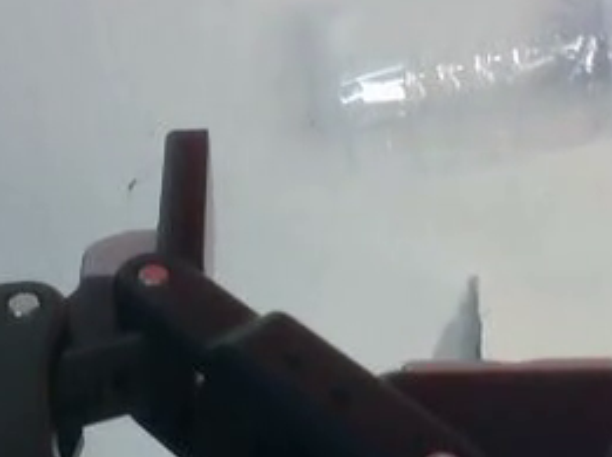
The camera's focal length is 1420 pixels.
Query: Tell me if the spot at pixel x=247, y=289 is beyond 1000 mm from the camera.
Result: no
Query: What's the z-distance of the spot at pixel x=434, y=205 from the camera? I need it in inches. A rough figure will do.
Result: approximately 24 in
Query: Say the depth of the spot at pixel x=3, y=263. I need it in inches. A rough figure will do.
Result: approximately 24 in
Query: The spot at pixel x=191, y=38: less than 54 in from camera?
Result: yes
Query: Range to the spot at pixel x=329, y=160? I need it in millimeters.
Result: approximately 596 mm
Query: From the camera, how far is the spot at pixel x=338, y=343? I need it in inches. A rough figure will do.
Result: approximately 26 in
